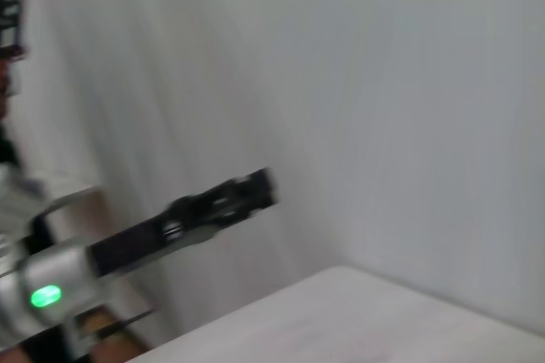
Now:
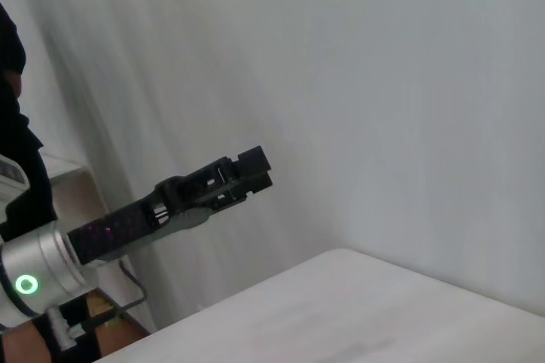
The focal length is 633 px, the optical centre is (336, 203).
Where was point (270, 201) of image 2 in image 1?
[276, 217]
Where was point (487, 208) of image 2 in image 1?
[477, 228]
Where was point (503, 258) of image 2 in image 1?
[492, 276]
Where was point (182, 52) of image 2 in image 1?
[192, 75]
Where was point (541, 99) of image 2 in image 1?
[523, 125]
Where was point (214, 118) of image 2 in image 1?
[221, 138]
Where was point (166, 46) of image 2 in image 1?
[176, 69]
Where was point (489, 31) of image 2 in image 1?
[475, 61]
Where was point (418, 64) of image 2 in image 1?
[410, 90]
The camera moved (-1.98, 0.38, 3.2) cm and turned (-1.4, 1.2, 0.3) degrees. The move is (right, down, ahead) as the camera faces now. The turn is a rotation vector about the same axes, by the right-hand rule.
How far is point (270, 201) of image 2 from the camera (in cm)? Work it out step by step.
In image 1: (276, 217)
Lens distortion: small
Without the rotation = (276, 217) rotated by (1.4, -1.2, -0.3) degrees = (263, 202)
Parallax in x = 263 - 270 = -7 px, too small to triangulate
Depth ≈ 107.9 cm
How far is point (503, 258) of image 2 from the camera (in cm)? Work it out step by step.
In image 1: (492, 276)
Lens distortion: small
Without the rotation = (492, 276) rotated by (1.4, -1.2, -0.3) degrees = (478, 259)
Parallax in x = 478 - 503 = -25 px
Pixels from centre = 478 - 336 = 142 px
Depth = (focal length * move right - pixels from centre * move ahead) / parallax = (633 * (-1.98) - 142 * 3.2) / (-25) = (-1253.34 - 454.4) / (-25) = -1707.74 / (-25) = 68.3 cm
